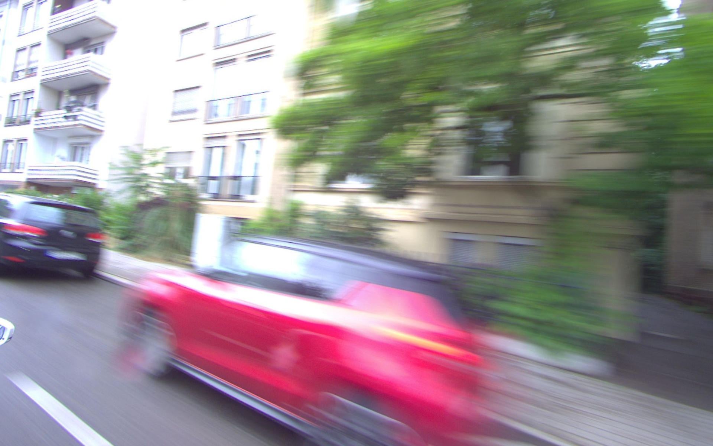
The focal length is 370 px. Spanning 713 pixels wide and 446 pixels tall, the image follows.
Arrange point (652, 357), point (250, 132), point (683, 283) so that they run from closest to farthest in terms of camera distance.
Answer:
point (652, 357), point (250, 132), point (683, 283)

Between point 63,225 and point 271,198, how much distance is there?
6.27 meters

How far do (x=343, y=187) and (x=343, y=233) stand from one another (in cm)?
327

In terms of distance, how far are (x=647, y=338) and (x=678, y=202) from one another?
49.4 ft

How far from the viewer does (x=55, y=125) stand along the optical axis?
19.8m

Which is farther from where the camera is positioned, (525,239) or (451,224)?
(451,224)

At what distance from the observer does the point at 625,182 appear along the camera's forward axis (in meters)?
5.25

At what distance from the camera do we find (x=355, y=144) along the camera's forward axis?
17.0ft

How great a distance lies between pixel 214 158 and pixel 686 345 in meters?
15.2

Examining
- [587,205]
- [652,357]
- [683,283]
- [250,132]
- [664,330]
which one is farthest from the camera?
[683,283]

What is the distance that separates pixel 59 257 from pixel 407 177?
6.90m

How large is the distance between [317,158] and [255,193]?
7.02m

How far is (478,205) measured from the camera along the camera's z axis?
8781 mm

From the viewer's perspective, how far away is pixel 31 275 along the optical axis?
7038 millimetres

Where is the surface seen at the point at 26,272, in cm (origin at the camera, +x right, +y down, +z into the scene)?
(-648, 74, 717)

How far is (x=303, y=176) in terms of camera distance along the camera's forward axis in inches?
238

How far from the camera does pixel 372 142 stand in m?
5.09

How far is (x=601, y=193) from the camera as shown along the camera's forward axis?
18.5 ft

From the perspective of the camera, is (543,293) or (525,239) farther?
(525,239)

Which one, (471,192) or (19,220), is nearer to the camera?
(19,220)

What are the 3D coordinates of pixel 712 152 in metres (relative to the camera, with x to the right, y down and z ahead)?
(3.81, -0.83, 3.94)

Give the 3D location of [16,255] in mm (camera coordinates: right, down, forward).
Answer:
(-5884, 365, 6303)

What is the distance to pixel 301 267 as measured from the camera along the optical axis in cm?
289
